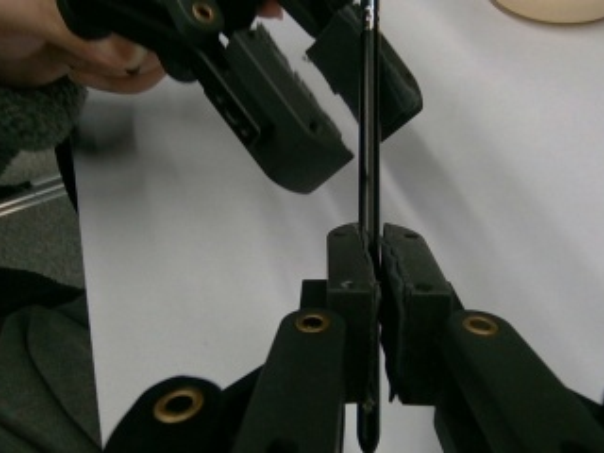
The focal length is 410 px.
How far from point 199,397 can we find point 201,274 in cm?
14.4

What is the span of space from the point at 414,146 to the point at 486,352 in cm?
16.9

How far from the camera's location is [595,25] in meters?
0.236

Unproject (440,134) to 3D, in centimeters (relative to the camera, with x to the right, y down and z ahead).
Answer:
(7.4, -4.9, 21.5)

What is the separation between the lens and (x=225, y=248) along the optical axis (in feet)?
0.663

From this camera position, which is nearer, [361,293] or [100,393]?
[361,293]

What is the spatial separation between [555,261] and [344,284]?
0.135 m

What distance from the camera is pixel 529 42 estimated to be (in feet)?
0.784

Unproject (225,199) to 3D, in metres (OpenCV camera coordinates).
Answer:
(-0.040, -0.014, 0.218)

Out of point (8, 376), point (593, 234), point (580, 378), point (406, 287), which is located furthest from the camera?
point (8, 376)

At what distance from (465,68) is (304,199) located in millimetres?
128

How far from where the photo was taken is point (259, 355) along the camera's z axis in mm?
171

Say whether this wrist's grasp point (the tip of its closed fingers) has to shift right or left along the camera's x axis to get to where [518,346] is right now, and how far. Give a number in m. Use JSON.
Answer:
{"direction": "right", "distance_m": 0.017}

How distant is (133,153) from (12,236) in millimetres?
1076

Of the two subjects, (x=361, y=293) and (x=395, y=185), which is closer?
(x=361, y=293)

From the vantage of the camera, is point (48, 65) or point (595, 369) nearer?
point (595, 369)

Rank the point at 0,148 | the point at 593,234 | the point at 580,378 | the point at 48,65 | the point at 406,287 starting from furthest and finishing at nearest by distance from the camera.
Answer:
the point at 0,148, the point at 48,65, the point at 593,234, the point at 580,378, the point at 406,287

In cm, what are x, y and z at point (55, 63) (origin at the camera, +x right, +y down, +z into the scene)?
(-11.1, -7.4, 19.2)

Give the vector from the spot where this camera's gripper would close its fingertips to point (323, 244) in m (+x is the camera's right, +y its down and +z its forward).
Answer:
(-0.006, 0.002, 0.082)

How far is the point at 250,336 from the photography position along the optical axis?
17.6 centimetres

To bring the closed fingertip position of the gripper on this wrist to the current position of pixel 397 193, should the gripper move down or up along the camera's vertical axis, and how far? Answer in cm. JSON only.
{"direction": "up", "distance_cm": 2.3}

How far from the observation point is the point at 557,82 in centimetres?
21.9

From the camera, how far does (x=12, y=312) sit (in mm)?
323

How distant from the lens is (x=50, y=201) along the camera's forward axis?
1.152m

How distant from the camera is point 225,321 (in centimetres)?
18.2

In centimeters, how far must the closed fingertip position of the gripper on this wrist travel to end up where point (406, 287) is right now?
3.9

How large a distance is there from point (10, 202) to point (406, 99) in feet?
4.389
